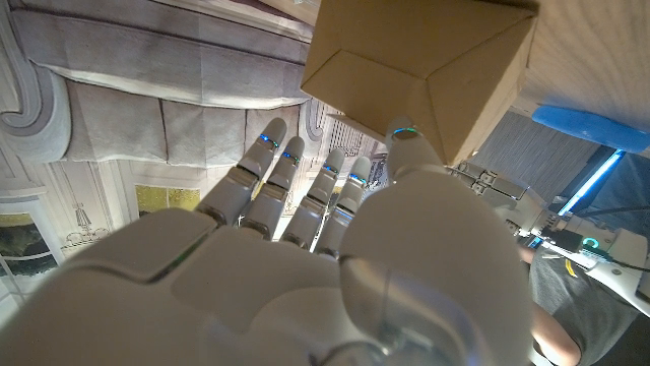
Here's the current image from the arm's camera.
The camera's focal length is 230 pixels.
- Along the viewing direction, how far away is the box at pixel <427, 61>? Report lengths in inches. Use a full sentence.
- The range from the camera to the box at pixel <427, 61> is 5.5 in.
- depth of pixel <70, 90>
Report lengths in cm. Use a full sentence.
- From where the picture was taken, pixel <70, 90> is about 43.9 cm away.
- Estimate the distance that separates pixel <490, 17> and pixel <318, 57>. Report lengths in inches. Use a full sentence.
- The vector from pixel <490, 17> to pixel <318, 57> has a length of 4.8 in.
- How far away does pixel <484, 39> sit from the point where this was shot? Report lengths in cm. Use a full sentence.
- From the lens, pixel <484, 39> is about 12.1 cm away.
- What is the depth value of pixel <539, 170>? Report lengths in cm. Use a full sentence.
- Measured from the camera, pixel <539, 170> is 163.6 cm away.
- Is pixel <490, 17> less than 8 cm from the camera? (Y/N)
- N
